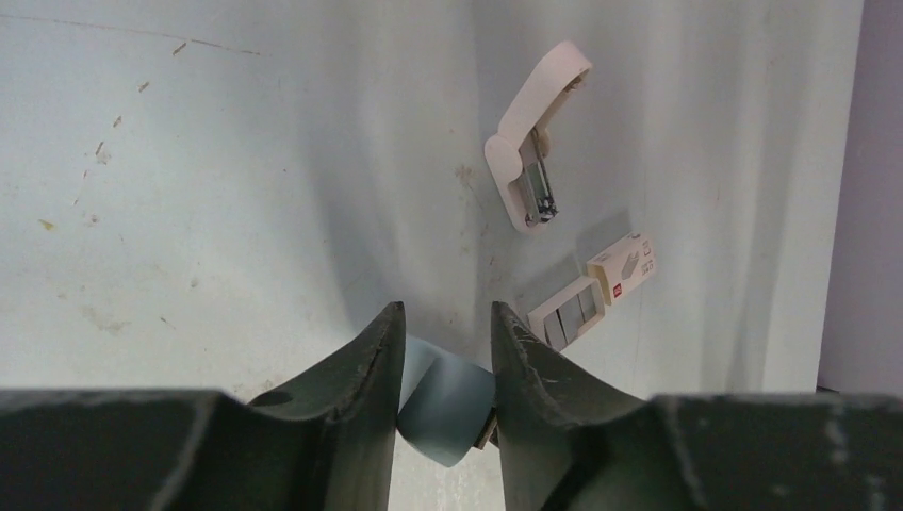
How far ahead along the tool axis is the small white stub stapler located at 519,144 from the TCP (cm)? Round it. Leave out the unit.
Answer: 11
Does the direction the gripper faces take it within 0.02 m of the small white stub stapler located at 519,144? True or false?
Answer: false
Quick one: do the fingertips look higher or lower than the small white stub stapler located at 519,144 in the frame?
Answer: lower
